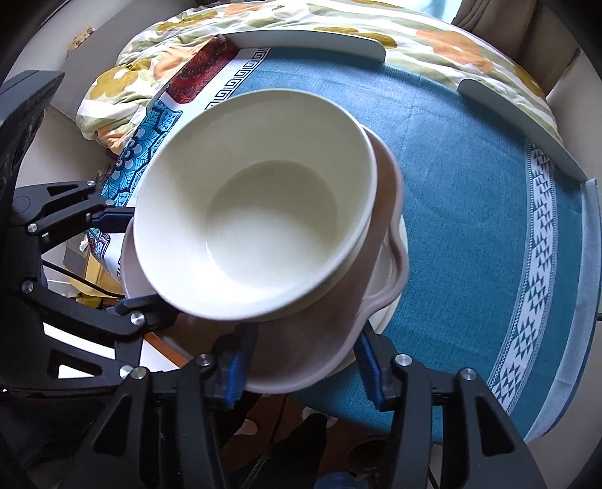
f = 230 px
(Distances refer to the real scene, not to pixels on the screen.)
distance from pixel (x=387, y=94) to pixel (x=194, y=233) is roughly 25 cm
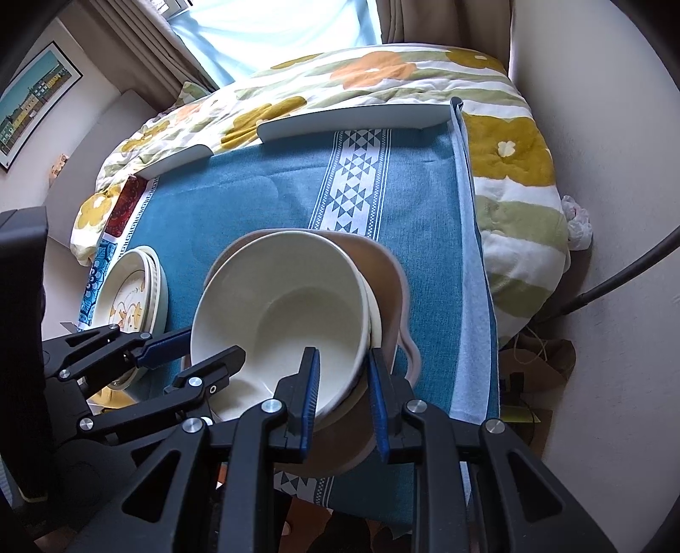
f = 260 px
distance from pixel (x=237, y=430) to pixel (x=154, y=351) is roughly 11 cm
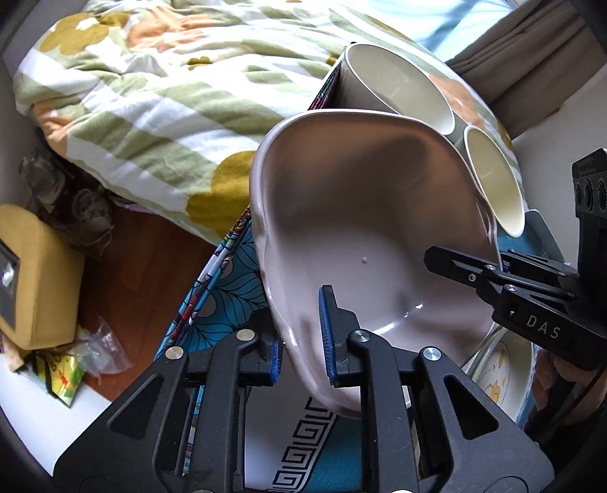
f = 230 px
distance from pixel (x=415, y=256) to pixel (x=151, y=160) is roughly 41 cm
